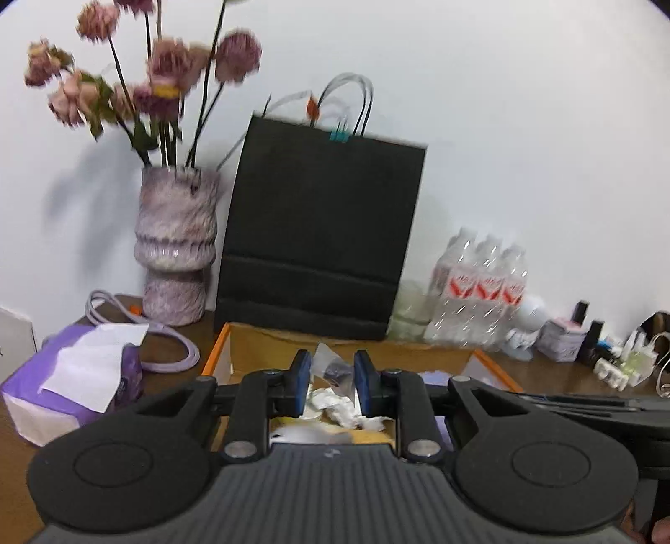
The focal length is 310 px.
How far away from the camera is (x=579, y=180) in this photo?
542 mm

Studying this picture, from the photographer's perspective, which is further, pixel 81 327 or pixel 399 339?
pixel 399 339

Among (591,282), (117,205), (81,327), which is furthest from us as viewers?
(591,282)

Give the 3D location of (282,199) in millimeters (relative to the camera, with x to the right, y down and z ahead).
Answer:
(-70, -112, 413)

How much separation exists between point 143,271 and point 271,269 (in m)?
0.290

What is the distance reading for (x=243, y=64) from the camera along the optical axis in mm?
295

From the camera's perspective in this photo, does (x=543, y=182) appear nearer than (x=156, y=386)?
No

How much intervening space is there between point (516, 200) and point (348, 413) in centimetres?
52.8

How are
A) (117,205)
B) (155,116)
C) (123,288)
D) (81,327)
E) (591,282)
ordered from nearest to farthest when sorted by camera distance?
1. (81,327)
2. (155,116)
3. (117,205)
4. (123,288)
5. (591,282)

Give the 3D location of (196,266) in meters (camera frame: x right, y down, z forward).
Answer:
(-0.198, -0.022, 0.425)

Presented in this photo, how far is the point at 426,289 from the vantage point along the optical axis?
1.918 feet

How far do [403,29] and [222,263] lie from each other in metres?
0.526

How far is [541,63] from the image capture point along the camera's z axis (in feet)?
1.493

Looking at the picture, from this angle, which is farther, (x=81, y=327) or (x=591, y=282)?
(x=591, y=282)

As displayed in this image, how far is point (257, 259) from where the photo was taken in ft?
1.403

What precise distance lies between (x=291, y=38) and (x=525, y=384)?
74.5 cm

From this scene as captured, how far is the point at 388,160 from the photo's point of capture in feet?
1.330

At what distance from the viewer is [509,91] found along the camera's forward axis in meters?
0.476

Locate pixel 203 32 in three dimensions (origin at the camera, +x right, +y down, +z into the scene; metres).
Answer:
(-0.237, -0.455, 0.399)

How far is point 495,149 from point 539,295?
34.8 cm

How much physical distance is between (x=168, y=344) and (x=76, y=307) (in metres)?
0.379

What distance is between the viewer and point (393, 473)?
0.052 metres

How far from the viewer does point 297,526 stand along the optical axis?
0.039 meters
